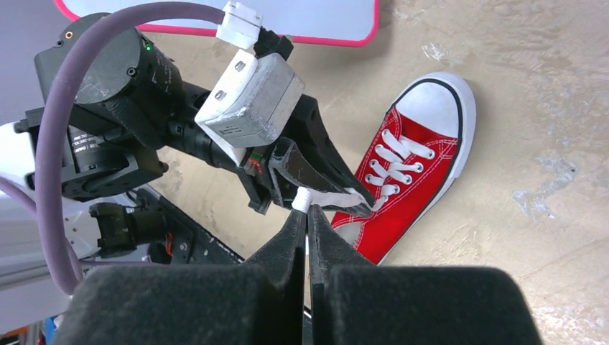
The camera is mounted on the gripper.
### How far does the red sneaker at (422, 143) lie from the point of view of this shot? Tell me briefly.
292 mm.

